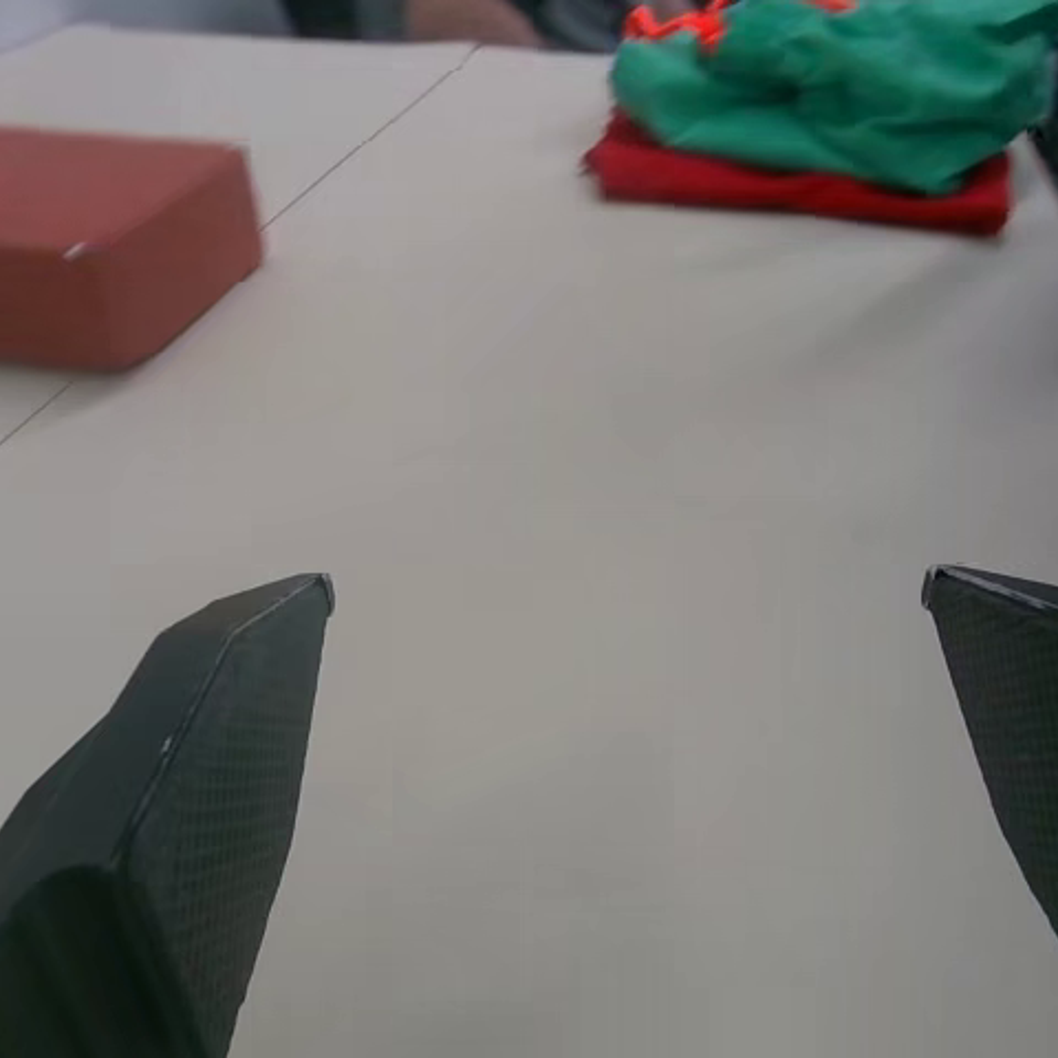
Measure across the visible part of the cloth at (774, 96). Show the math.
Physical size ≈ 22.1 cm
Edge pixels: (616, 96), (1050, 96)
Apparent size = 1050 - 616 = 434 px
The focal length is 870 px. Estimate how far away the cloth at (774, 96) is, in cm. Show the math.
Distance = focal length * physical size / apparent size = 870 * 22.1 / 434 = 44.3 cm
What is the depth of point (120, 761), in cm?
6.1
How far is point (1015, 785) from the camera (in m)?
0.083
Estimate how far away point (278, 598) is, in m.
0.086
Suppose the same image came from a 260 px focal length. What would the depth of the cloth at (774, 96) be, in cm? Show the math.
Distance = focal length * physical size / apparent size = 260 * 22.1 / 434 = 13.2 cm
